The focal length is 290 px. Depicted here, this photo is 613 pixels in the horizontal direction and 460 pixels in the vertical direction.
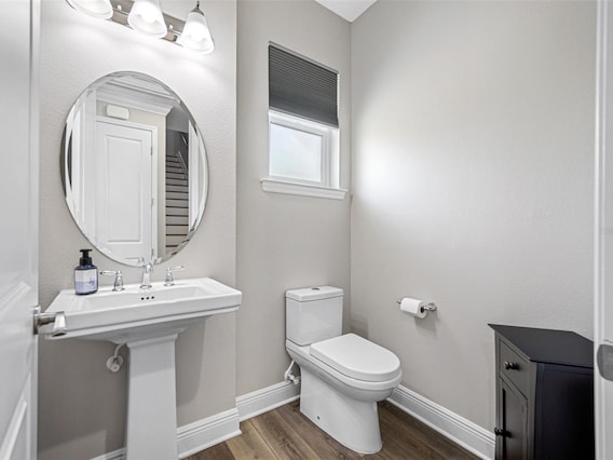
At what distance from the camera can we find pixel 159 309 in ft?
3.65

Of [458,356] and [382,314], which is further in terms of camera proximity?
[382,314]

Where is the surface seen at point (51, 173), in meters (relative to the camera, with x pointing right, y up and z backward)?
(-1.09, 0.24, -1.21)

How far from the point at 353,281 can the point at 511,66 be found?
162 centimetres

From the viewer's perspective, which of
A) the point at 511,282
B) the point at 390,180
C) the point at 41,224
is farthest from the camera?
the point at 390,180

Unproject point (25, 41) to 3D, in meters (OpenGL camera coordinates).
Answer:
(-0.53, 0.36, -0.53)

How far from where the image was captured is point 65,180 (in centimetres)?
124

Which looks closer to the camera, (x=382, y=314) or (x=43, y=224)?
(x=43, y=224)

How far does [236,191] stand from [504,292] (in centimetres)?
155

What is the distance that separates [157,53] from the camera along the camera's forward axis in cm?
146

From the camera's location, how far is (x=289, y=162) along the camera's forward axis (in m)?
2.20

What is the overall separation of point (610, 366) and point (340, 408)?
139cm

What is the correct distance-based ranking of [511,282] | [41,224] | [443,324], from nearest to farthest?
[41,224] → [511,282] → [443,324]

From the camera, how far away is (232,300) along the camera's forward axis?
1308 mm

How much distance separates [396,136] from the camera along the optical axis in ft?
6.69

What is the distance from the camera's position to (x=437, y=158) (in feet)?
5.89

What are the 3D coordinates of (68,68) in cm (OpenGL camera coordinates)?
(-104, 71, -124)

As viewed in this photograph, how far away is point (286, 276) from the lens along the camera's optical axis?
2.03m

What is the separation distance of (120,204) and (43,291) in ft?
1.58

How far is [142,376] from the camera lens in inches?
49.9

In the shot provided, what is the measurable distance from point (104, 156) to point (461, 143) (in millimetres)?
1870

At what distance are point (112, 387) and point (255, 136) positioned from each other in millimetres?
1571

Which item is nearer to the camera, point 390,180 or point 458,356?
point 458,356
